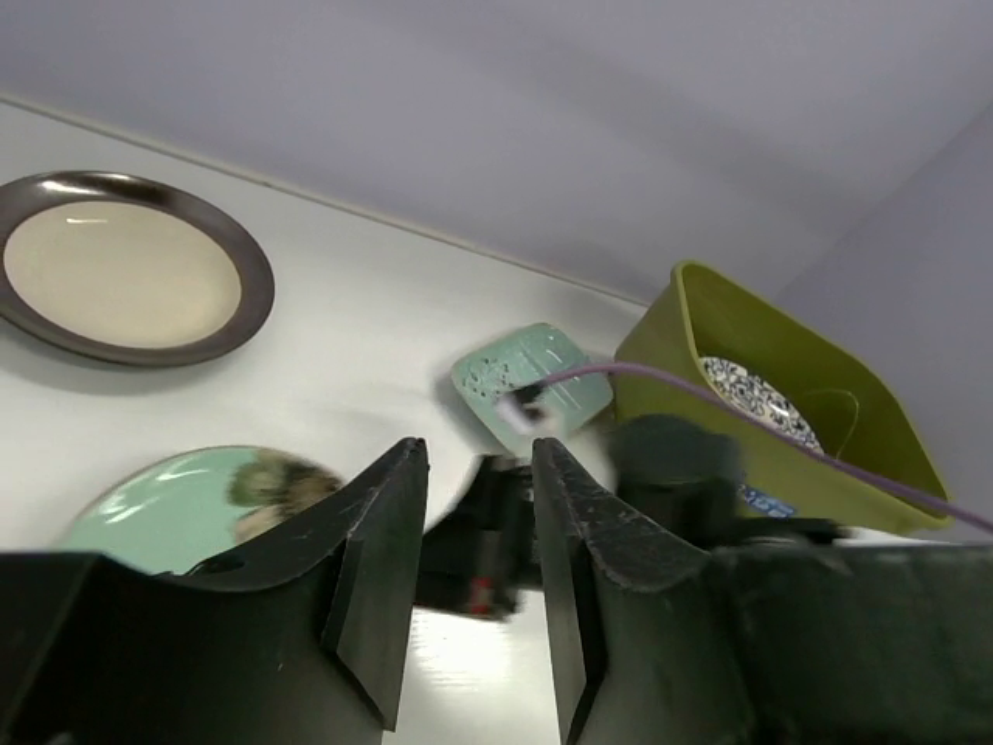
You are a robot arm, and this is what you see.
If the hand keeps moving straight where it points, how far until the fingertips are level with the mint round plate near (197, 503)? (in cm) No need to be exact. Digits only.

12

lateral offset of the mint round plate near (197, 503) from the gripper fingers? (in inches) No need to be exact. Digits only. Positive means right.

-8

